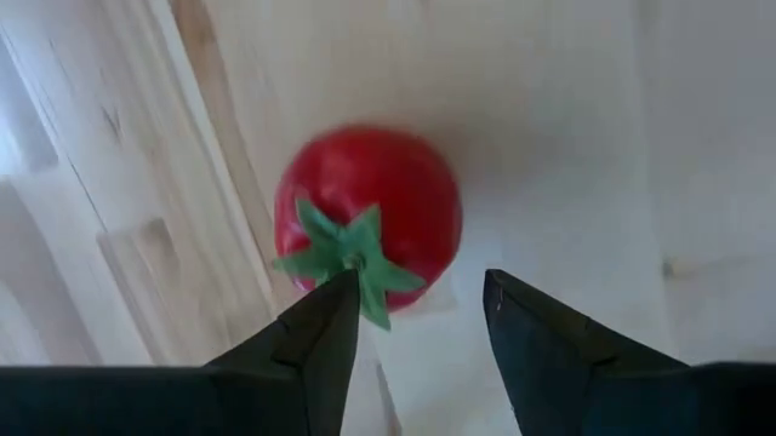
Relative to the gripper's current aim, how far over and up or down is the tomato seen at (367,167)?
1.8cm to the left; 2.7cm up.
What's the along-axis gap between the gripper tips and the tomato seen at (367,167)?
~3.5cm.
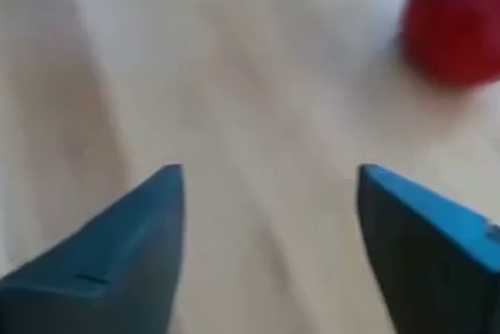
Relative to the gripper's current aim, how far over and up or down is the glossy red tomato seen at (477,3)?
10.6cm to the right; 2.0cm up.
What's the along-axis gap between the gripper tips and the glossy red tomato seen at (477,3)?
~13.6cm.
